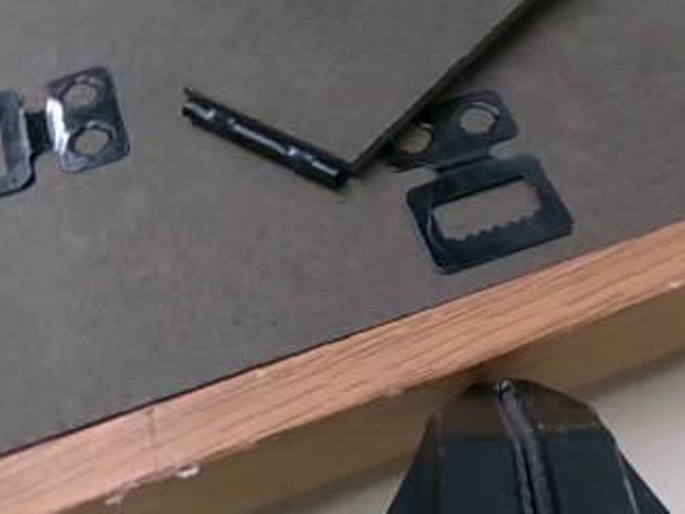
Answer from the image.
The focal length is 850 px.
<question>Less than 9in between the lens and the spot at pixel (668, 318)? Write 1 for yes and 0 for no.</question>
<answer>1</answer>
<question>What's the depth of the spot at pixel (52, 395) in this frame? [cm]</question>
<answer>10.0cm</answer>
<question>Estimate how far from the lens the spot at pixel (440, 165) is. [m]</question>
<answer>0.117m</answer>
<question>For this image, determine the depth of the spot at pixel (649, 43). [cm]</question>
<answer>12.8cm</answer>
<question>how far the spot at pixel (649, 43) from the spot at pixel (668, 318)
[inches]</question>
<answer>1.8in</answer>
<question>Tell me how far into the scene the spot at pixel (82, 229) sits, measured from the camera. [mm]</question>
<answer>116mm</answer>
